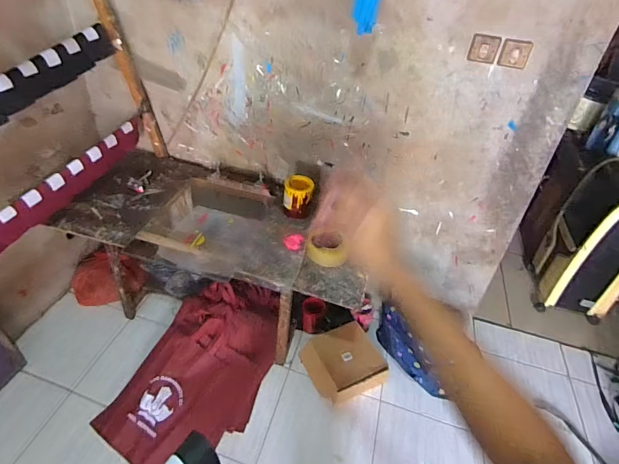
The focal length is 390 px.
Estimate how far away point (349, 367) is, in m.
1.62
